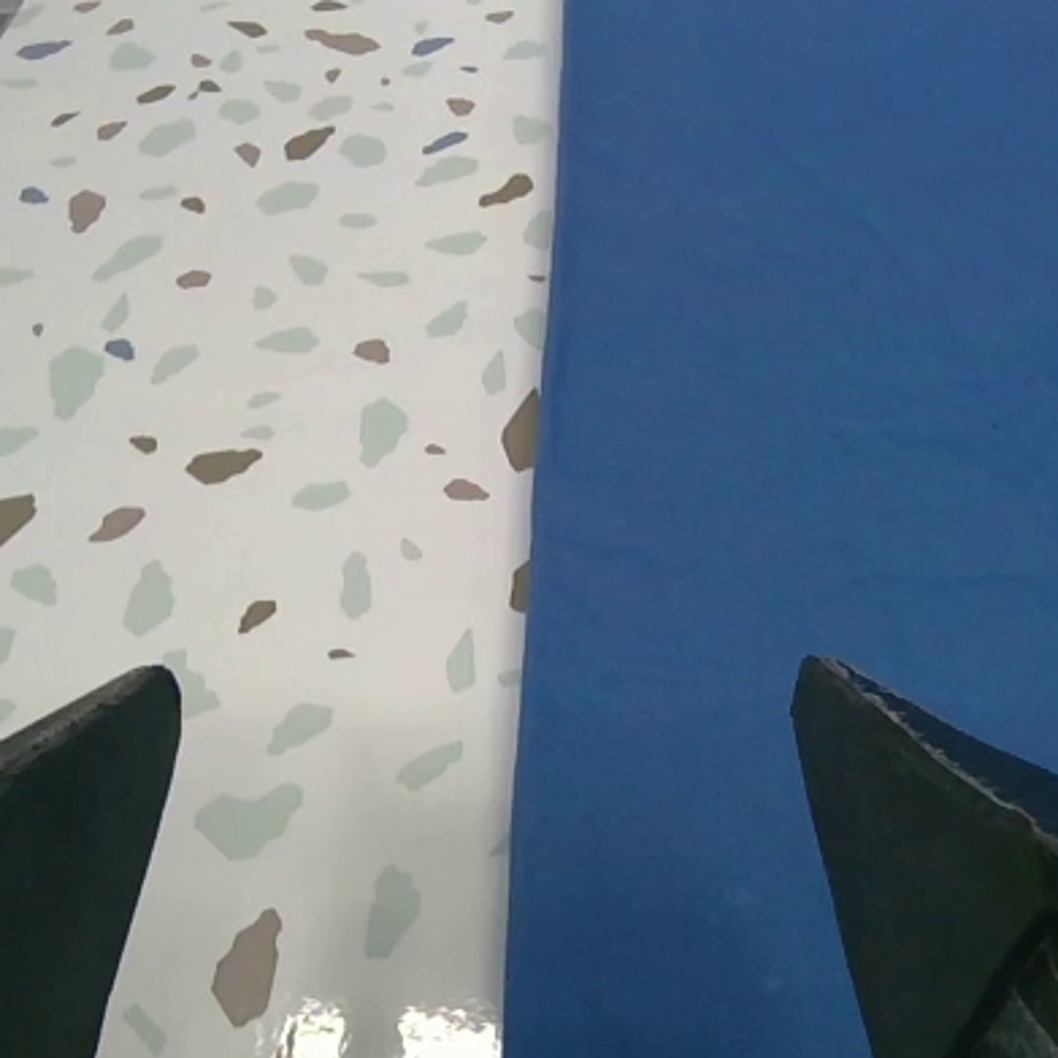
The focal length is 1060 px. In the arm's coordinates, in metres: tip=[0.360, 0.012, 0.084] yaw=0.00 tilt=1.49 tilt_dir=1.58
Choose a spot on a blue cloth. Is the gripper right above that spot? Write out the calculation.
Blue cloth: pixel (972, 380)
Where the gripper would land: (534, 856)
Gap right in the image ≈ 0.112 m
Gap up in the image ≈ 0.115 m
Image right, in the arm's axes = (cos(yaw), sin(yaw)) = (cos(0.00), sin(0.00)) = (1.000, 0.000)
Image up, in the arm's axes = (-sin(yaw), cos(yaw)) = (0.000, 1.000)
Move = gap right · image right + gap up · image up = 0.112 · (1.000, 0.000) + 0.115 · (0.000, 1.000) = (0.112, 0.115) m
Target = tip + move = (0.360, 0.012) + (0.112, 0.115) = (0.472, 0.127) m
Distance to move = √(0.112² + 0.115²) = 0.161 m
Lined up (within 0.02 m)? 0.161 ≥ 0.02, so no
